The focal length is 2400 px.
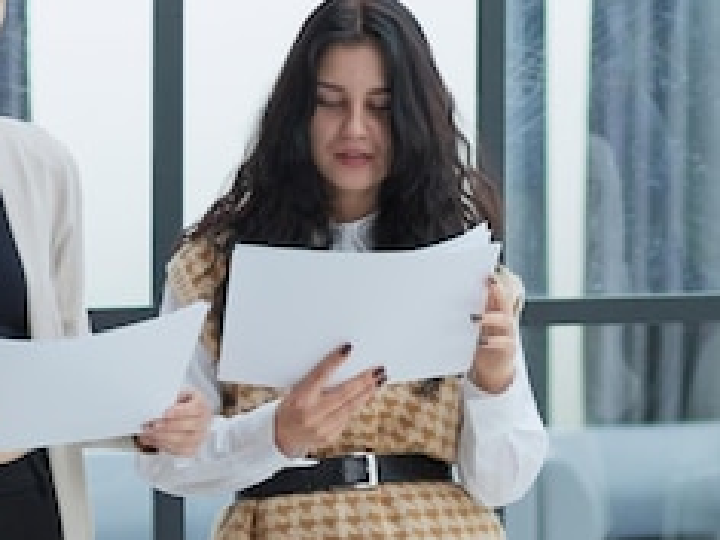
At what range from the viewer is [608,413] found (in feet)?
11.2

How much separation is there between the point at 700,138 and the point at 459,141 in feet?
3.18

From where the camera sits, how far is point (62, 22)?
311cm

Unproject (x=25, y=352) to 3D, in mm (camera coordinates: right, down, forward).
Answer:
(-297, 73, 2158)

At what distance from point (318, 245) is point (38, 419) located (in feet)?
1.37

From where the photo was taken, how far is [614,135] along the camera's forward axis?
3414 mm

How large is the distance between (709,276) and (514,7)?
0.49 m

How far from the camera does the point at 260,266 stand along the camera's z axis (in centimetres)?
225

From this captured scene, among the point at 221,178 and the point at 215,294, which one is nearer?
the point at 215,294

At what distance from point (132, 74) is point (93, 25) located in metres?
0.08

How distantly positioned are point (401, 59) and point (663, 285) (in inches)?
41.5

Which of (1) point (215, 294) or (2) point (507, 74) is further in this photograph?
(2) point (507, 74)

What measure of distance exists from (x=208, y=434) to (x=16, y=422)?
272mm

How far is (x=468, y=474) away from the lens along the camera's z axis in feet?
8.20

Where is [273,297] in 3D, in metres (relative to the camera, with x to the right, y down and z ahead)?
(-0.08, 0.03, 2.27)

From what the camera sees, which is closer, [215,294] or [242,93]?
[215,294]

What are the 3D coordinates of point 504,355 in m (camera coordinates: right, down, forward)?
(0.15, 0.09, 2.45)

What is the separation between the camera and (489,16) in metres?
3.30

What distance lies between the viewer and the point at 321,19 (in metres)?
2.50

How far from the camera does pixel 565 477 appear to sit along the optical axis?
3396mm

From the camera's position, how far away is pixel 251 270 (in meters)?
2.25
